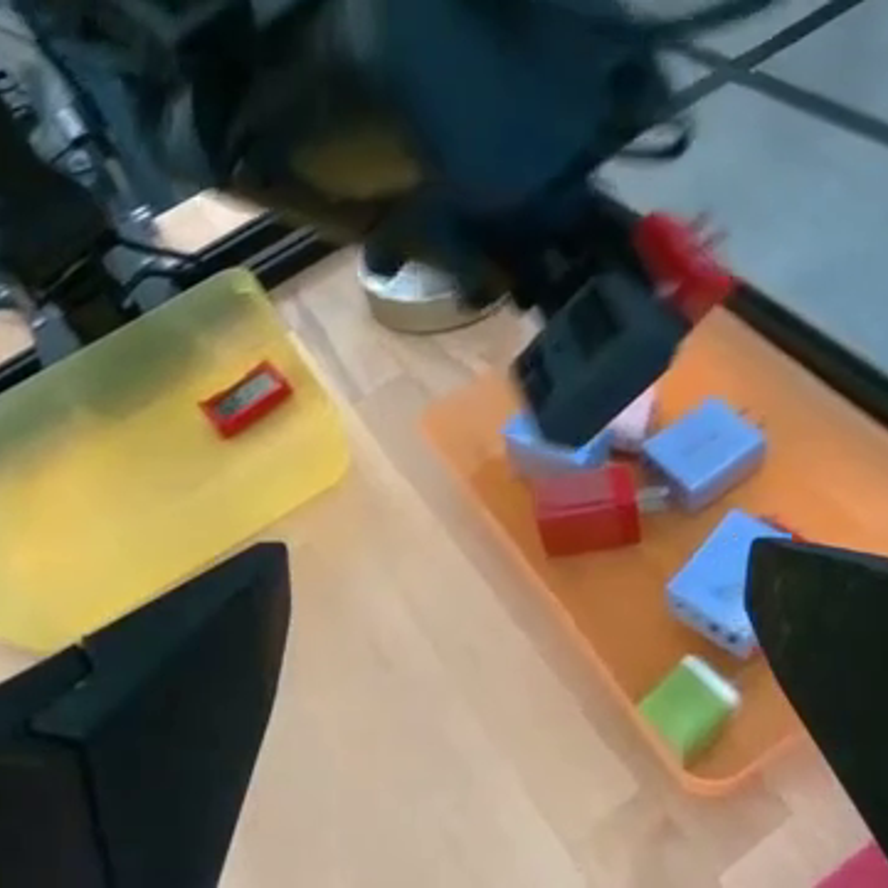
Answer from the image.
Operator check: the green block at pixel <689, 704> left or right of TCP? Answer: The green block at pixel <689, 704>? right.
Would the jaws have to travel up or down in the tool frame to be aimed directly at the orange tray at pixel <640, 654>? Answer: In the end effector's frame, the vertical direction toward the orange tray at pixel <640, 654> is down.
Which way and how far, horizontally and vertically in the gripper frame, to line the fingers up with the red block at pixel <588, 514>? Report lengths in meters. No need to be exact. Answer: To center the red block at pixel <588, 514> on the tool axis, the gripper moves 0.06 m to the right and 0.13 m down.
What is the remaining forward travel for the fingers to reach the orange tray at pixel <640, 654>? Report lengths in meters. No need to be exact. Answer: Close to 0.26 m.
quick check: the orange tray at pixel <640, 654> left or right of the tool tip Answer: Right, that's it.
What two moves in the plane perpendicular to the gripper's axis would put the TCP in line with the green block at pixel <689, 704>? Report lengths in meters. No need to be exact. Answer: Move 0.10 m to the right and 0.19 m down.
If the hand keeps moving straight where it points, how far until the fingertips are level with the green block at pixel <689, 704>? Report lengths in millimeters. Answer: 209 mm or so.
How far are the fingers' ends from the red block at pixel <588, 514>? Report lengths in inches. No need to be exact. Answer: Looks like 13 in.
